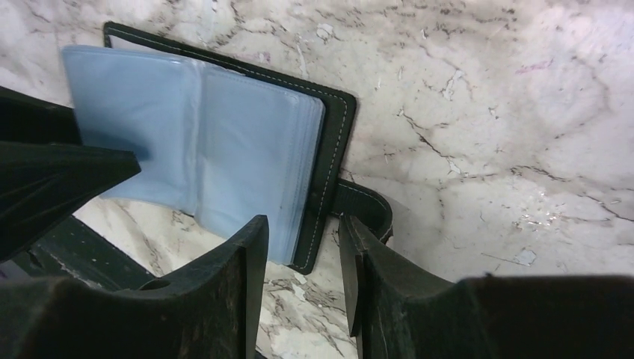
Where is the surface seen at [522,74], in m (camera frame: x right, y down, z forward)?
(0.074, -0.039, 0.117)

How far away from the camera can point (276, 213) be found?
0.562 feet

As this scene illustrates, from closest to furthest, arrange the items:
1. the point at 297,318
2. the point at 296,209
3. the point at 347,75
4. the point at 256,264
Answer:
the point at 256,264 < the point at 347,75 < the point at 296,209 < the point at 297,318

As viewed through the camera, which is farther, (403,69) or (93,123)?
(93,123)

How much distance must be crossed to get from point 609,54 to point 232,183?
0.166m

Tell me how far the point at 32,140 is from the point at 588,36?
24.3cm

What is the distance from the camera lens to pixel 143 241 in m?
0.249

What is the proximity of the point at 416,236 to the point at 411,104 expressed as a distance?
0.203 feet

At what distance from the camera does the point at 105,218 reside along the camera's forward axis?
0.261 meters

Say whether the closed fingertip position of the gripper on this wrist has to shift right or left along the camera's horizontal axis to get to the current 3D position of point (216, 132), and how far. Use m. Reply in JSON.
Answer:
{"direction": "left", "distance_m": 0.048}

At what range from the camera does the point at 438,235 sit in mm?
150

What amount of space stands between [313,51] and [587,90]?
4.15 inches

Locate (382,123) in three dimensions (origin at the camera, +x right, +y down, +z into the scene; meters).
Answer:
(0.028, -0.026, 0.144)

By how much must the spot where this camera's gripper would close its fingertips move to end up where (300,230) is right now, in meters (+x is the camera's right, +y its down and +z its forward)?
(-0.003, 0.008, 0.023)

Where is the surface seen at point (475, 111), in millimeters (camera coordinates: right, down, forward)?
(62, -28, 127)

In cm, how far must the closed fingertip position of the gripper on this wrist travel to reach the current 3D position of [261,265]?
3.0

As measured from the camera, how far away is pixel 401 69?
0.438ft

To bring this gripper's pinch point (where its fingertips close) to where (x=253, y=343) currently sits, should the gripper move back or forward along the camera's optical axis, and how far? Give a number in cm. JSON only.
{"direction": "back", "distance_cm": 3.4}

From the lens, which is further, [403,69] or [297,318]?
[297,318]

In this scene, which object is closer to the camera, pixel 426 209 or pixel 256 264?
pixel 256 264

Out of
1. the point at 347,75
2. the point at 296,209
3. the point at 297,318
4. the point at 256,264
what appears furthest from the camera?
the point at 297,318

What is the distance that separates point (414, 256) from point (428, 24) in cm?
10.3

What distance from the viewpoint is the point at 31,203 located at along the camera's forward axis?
15.1 cm

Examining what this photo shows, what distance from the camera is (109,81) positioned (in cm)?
16.3

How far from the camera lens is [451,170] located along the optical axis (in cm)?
13.8

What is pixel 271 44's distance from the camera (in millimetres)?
154

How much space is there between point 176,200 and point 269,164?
0.077 metres
